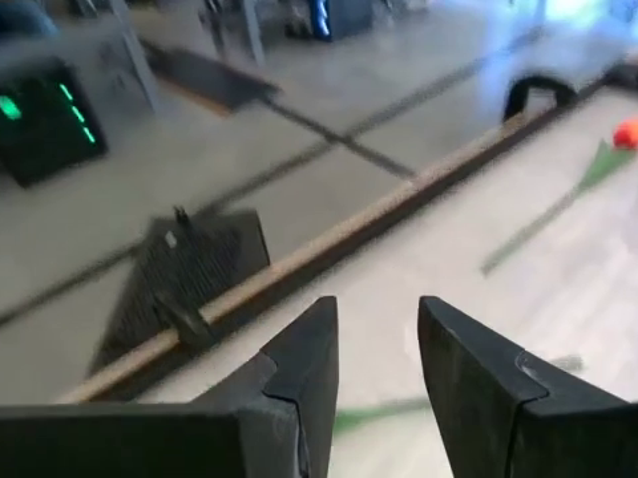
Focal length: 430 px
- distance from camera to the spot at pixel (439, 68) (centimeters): 284
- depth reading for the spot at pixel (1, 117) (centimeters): 207
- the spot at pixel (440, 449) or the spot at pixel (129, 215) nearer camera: spot at pixel (440, 449)
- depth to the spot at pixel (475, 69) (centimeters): 277
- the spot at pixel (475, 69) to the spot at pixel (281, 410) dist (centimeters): 312
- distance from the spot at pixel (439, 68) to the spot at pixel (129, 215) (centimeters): 213
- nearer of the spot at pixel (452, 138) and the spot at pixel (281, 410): spot at pixel (281, 410)
